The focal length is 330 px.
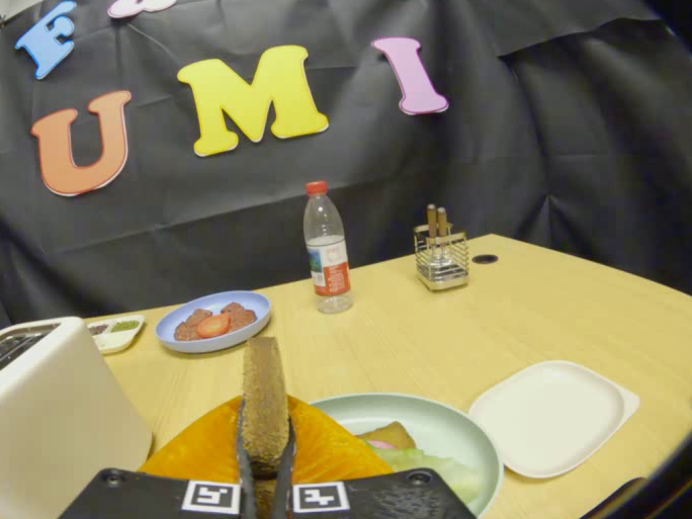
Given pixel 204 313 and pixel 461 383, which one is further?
pixel 204 313

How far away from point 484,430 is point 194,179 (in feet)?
2.716

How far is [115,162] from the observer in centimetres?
66.4

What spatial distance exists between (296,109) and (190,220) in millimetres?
442

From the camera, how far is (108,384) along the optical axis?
7.55 inches

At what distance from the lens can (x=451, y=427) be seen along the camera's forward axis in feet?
0.729

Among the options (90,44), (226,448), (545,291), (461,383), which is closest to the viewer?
(226,448)

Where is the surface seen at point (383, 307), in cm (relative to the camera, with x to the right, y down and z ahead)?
(6.7, 9.2, 55.1)

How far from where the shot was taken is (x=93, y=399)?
0.162 meters

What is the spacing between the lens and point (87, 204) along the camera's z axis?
25.70 inches

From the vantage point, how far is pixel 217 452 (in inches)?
3.23

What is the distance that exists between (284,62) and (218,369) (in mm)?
876

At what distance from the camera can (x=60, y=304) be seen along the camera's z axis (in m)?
0.660

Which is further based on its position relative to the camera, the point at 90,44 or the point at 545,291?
the point at 90,44

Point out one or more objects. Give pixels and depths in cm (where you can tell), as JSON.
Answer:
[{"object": "water bottle", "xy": [327, 251]}, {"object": "wire holder", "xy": [441, 256]}, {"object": "small white dish", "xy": [116, 332], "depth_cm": 48.5}, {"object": "white toaster", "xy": [25, 413]}, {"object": "pale green plate", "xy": [430, 428], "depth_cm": 23.2}, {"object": "orange plate", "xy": [207, 453], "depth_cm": 8.0}]

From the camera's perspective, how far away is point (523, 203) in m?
1.003

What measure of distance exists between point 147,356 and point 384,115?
882 millimetres

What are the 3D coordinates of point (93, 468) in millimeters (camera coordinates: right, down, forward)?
(-153, 167, 119)
